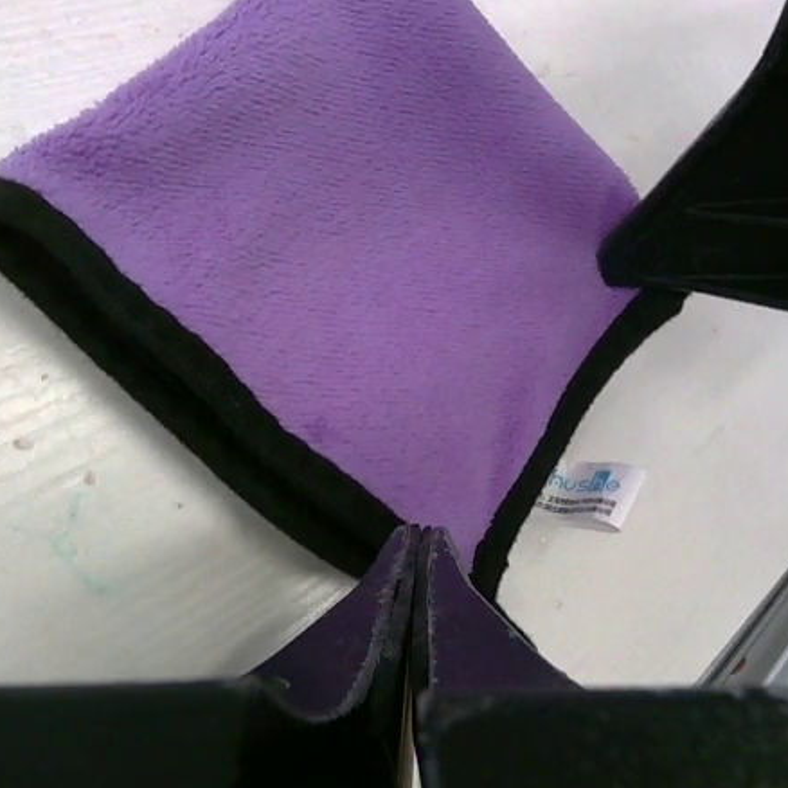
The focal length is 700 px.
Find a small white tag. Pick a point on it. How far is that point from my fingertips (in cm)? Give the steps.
Where the fingertips would meet: at (424, 537), depth ≈ 14.8 cm
Small white tag: at (582, 492), depth ≈ 22.8 cm
Ahead = object depth - fingertip depth = 22.8 - 14.8 = 8.0 cm
Right of the fingertips ≈ 4.7 cm
Down from the fingertips ≈ -0.2 cm
Total distance = sqrt(ahead^2 + right^2 + down^2) = sqrt(8.0^2 + 4.7^2 + (-0.2)^2) = 9.3 cm
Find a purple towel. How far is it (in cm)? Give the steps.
Location: (317, 234)
Opposite edges: (159, 61), (562, 447)
Span in the image = sqrt((562 - 159)^2 + (447 - 61)^2) = 558 px
True span ≈ 14.5 cm
Depth = focal length * true span / span in the image = 700 * 14.5 / 558 = 18.2 cm
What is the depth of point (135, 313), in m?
0.158
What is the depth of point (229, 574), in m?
0.171
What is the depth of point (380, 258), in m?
0.193
